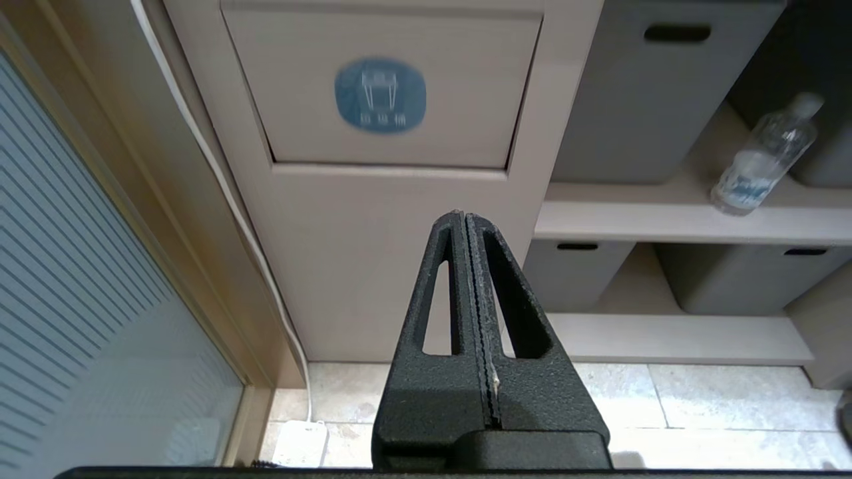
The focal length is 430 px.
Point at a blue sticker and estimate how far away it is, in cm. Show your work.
Pixel: (380, 85)
Opposite edges: (335, 95), (425, 95)
Span in the image = 425 - 335 = 90 px
Real span ~ 10.2 cm
Distance = focal length * real span / span in the image = 430 * 10.2 / 90 = 48.7 cm
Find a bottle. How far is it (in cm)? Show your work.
Pixel: (782, 137)
Opposite edges: (750, 137), (788, 169)
Span in the image = sqrt((788 - 750)**2 + (169 - 137)**2) = 50 px
Real span ~ 7.1 cm
Distance = focal length * real span / span in the image = 430 * 7.1 / 50 = 61.1 cm
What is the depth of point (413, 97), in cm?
49.3
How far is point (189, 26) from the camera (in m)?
0.42
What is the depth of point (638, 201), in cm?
71.8
